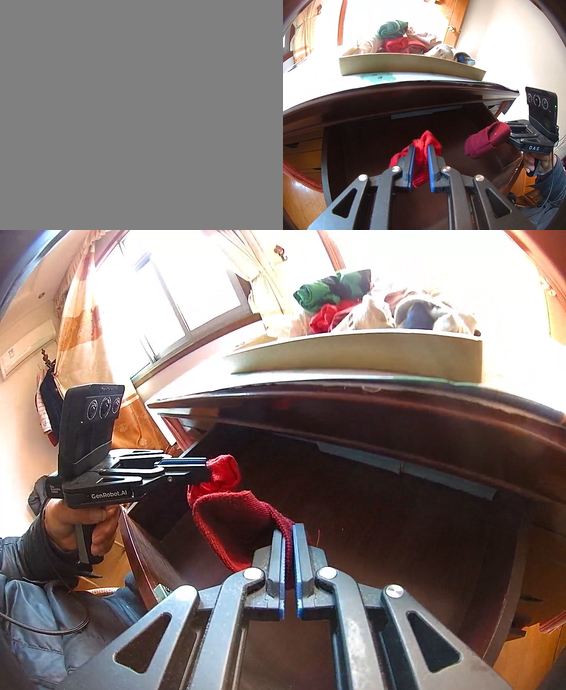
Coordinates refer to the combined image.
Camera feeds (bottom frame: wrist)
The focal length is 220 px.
(1) what is distance of point (247, 557) to the camera
Use cm.
Solution: 12.2 cm
(2) Give me the depth of the red underwear at (233, 524). Use cm.
Solution: 12.0 cm
(3) Who's closer to the camera, point (470, 444) or point (346, 523)?
Solution: Point (470, 444)
(4) What distance is the open drawer at (389, 512) from the camera at in cm?
Solution: 24.0 cm
(5) For my depth test, please say which of point (299, 328) and point (188, 308) is the farther object.
Solution: Point (188, 308)
